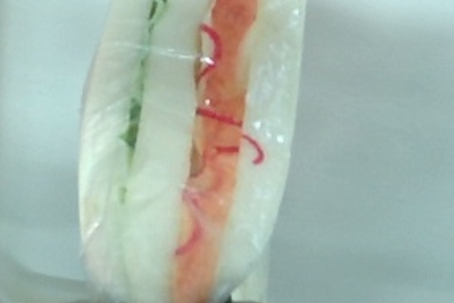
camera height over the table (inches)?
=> about 10.4 inches
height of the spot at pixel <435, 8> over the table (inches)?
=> about 0.0 inches
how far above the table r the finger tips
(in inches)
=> about 4.8 inches
